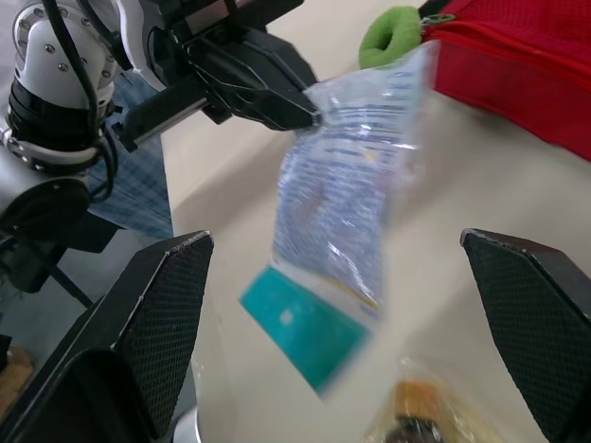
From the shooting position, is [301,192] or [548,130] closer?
[301,192]

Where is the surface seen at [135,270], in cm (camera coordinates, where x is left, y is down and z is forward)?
(3.1, 0.9, 7.1)

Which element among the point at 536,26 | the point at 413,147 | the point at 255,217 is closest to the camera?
the point at 413,147

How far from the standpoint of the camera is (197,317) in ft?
0.294

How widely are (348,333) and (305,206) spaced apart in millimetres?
49

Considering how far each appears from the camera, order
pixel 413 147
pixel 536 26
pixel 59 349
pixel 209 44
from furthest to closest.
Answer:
1. pixel 536 26
2. pixel 209 44
3. pixel 413 147
4. pixel 59 349

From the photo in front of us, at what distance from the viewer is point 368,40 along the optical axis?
0.318 m

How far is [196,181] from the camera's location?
1.349 ft

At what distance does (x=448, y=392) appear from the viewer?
0.166 metres

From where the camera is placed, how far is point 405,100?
0.122 meters

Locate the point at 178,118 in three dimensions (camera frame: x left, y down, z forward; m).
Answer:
(0.061, -0.053, 0.192)

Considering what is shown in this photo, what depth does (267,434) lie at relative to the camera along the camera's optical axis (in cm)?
21.1

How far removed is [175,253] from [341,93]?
0.089 meters

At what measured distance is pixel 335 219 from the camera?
0.127 metres

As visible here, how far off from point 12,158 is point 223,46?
0.710 ft

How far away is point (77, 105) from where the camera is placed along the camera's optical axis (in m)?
0.263

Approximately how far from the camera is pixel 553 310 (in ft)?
0.213

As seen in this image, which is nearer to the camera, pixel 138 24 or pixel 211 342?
pixel 138 24

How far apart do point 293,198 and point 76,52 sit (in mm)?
193

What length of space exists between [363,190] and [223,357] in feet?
0.617

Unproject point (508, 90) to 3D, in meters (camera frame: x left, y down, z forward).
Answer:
(-0.130, -0.080, 0.222)

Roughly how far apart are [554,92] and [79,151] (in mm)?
327

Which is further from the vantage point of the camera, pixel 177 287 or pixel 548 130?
pixel 548 130
